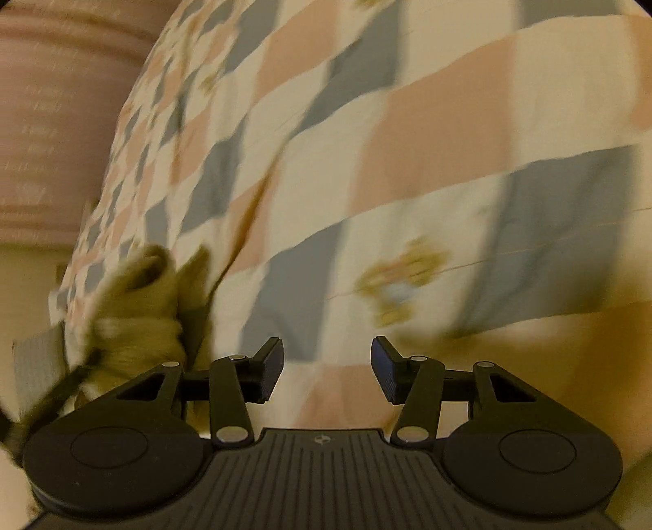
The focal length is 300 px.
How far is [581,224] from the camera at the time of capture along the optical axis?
0.152m

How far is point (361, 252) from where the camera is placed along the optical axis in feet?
0.823

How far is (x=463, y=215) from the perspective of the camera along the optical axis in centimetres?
19.3

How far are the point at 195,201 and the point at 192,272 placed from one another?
0.113m

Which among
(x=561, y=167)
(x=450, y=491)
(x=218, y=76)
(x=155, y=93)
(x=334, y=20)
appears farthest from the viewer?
(x=155, y=93)

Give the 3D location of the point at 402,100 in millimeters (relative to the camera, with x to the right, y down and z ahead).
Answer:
(68, -157, 230)

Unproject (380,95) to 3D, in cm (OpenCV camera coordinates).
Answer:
(5.1, -17.0, 24.2)

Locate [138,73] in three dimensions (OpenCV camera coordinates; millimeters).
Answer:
(-1001, -1092, 1119)

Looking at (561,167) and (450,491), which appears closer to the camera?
(450,491)

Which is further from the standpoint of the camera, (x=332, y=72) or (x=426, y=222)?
(x=332, y=72)

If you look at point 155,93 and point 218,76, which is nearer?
point 218,76

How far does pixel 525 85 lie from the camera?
0.537 ft

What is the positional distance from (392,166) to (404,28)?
16.8cm

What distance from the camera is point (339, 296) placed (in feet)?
0.874

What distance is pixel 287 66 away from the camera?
0.327 meters

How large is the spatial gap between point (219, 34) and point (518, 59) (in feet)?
1.871

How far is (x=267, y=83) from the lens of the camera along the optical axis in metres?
0.345

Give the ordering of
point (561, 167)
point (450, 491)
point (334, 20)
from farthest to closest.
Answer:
point (334, 20), point (561, 167), point (450, 491)

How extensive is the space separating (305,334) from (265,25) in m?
0.463

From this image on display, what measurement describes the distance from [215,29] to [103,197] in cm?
81.4

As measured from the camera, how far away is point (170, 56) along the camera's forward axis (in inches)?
23.17

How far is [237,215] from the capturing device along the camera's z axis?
0.383 meters

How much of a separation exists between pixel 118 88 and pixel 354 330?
1.782m
